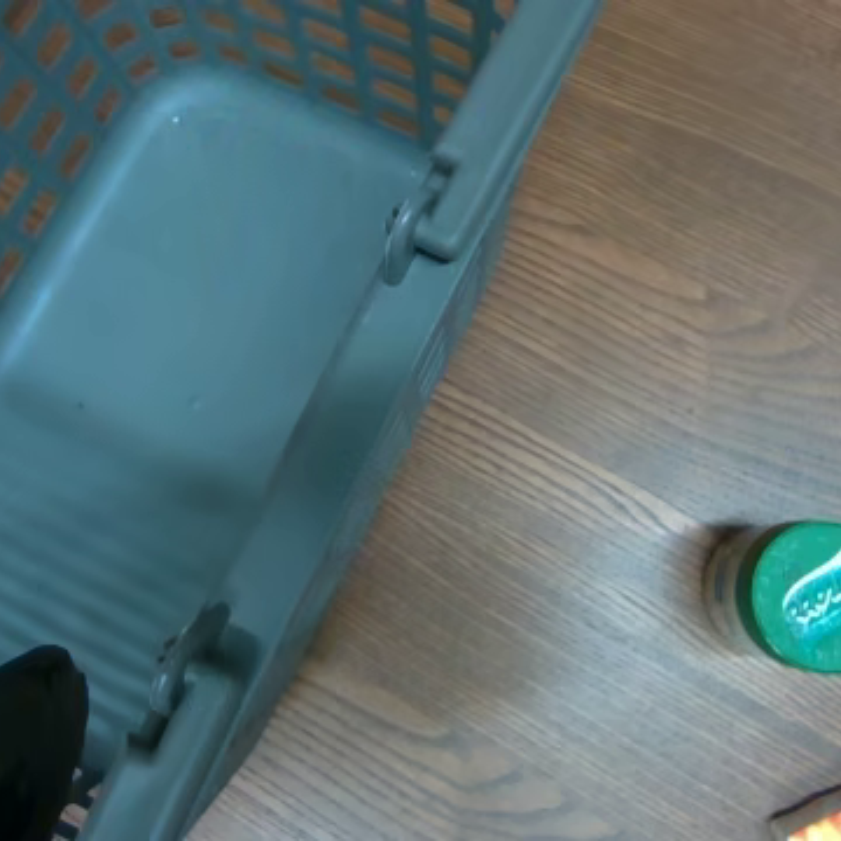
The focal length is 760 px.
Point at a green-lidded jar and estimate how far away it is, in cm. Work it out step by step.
Pixel: (800, 575)
Edges: (803, 522), (803, 669)
Size in the image = 669 − 522 = 147 px
Physical size ≈ 6.2 cm
Depth = focal length × physical size / size in the image = 760 × 6.2 / 147 = 32.1 cm
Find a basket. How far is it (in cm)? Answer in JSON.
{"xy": [124, 218], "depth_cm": 44.1}
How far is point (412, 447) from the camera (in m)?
0.426
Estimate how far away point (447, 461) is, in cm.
42.4
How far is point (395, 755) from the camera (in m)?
0.398
